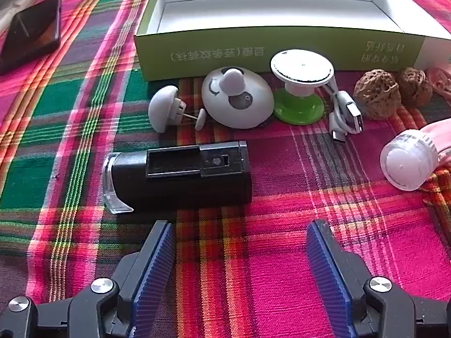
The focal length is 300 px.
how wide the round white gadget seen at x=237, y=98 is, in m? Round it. Around 0.04 m.
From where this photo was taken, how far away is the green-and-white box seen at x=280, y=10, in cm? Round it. Around 26 cm.
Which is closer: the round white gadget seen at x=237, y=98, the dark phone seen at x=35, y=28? The round white gadget.
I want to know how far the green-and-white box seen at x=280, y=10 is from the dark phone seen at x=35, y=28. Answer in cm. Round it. Around 27 cm.
